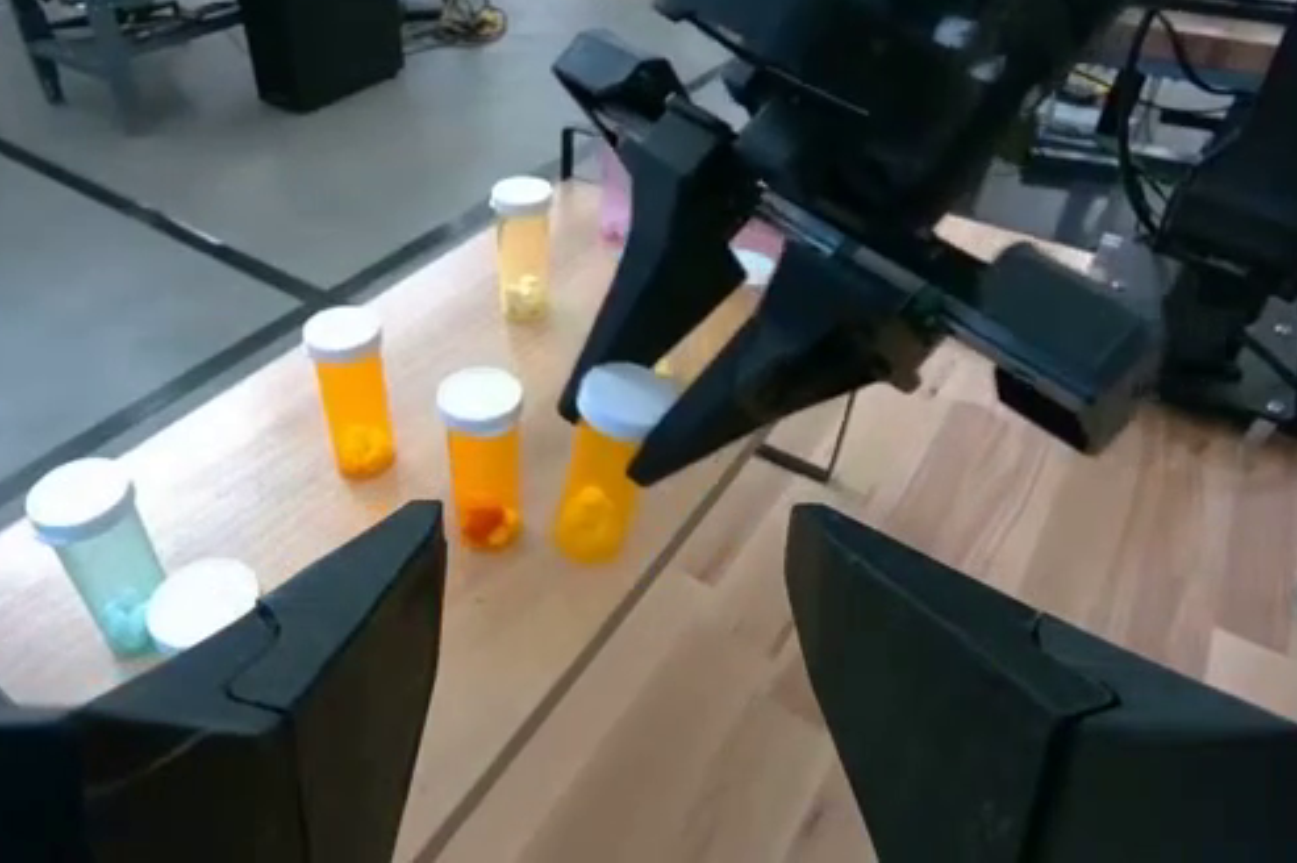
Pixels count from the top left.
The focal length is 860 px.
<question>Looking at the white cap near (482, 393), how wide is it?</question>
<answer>Somewhere near 2.6 cm.</answer>
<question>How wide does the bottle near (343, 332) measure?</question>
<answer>Around 2.1 cm, I'd say.</answer>
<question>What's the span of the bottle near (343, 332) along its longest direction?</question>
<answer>It's 6.2 cm long.</answer>
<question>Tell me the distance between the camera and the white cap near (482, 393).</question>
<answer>The white cap near (482, 393) sits about 26.0 cm away.</answer>
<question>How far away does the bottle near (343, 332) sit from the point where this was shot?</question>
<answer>The depth is 28.6 cm.</answer>
